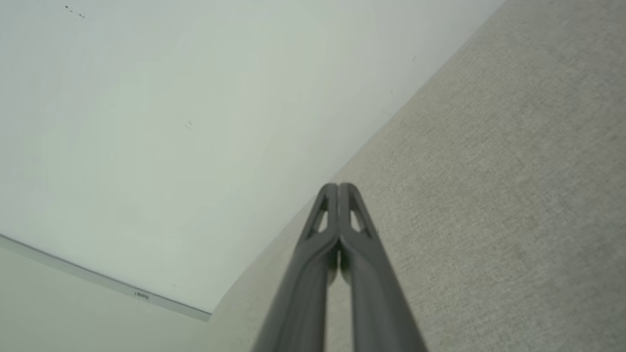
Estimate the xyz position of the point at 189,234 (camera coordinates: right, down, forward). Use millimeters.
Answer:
(-337, 161, 868)

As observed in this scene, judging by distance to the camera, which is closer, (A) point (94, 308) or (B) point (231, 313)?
(B) point (231, 313)

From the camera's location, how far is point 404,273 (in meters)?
0.232

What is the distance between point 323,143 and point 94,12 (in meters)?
0.467

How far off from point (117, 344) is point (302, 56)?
1.142 m

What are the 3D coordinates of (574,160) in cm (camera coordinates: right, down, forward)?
(14.9, -0.9, 16.2)

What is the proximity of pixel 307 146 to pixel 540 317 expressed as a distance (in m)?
0.549

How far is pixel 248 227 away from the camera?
82.6 cm

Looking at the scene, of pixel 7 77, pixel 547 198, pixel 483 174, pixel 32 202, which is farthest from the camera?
pixel 32 202

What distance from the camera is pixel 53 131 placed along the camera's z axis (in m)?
0.706

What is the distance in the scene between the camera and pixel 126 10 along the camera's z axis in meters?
0.537

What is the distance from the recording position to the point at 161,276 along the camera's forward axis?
100.2 centimetres

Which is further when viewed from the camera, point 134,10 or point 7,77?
point 7,77

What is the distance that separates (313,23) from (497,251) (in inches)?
18.43

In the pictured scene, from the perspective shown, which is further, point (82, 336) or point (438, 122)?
point (82, 336)

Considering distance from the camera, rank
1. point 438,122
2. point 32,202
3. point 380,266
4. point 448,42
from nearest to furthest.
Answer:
1. point 380,266
2. point 438,122
3. point 448,42
4. point 32,202

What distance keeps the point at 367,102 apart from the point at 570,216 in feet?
1.532

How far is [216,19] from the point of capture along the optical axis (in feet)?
1.732

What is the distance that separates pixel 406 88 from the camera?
1.846 feet

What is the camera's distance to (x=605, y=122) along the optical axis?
15.7 centimetres

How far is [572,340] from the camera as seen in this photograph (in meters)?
0.126

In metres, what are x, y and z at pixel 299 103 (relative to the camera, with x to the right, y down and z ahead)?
(-0.027, -0.142, 0.602)

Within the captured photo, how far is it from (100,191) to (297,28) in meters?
0.647
